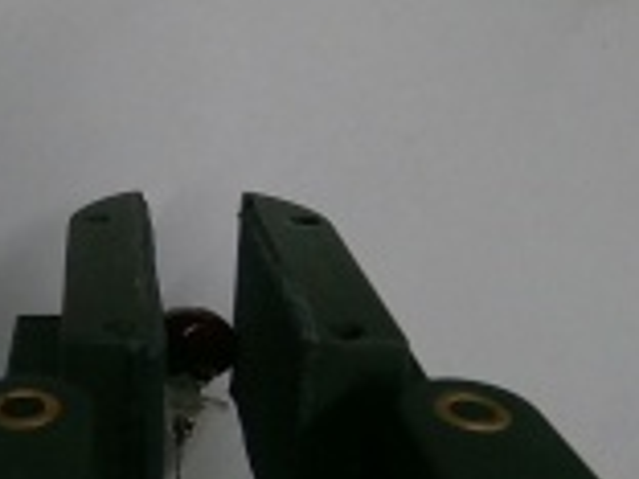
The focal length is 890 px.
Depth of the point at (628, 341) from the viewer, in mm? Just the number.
155
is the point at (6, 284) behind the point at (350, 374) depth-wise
yes
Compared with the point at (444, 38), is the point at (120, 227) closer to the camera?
yes
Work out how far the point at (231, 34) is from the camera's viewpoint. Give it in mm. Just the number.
153
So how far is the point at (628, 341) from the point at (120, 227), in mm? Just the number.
94
